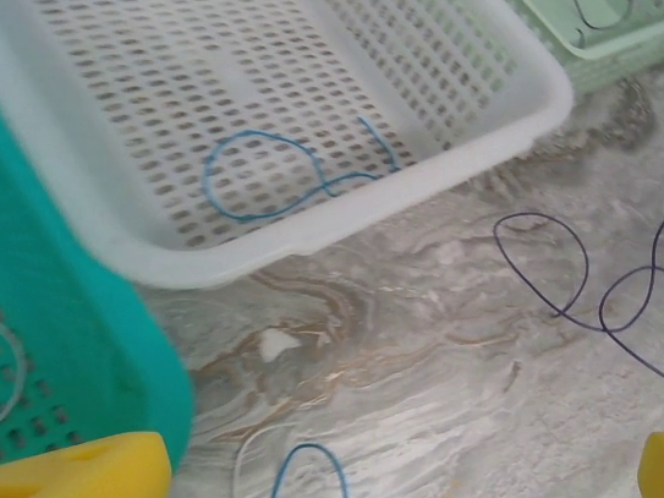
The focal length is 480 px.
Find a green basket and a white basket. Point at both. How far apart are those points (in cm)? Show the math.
Green basket: pixel (598, 58), depth ≈ 34.5 cm
White basket: pixel (125, 82), depth ≈ 30.4 cm
Difference in the image plane ≈ 32.2 cm
Depth difference = 34.5 − 30.4 = 4.1 cm
Distance = √(difference in the image plane² + depth difference²) = √(32.2² + 4.1²) = 32.5 cm
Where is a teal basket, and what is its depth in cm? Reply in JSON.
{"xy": [127, 371], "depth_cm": 15.3}
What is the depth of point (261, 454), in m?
0.24
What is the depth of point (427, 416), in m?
0.28
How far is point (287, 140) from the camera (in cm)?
31.7
